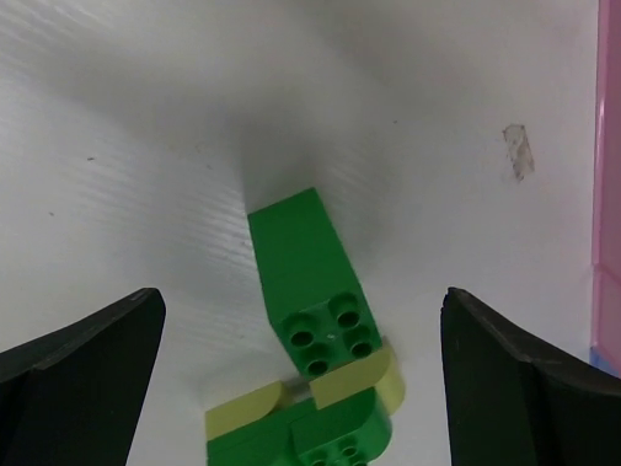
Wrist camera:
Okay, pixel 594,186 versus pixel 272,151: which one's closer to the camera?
Pixel 272,151.

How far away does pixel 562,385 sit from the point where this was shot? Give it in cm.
7.1 cm.

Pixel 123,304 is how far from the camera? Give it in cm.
12.8 cm.

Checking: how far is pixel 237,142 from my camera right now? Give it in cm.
18.7 cm.

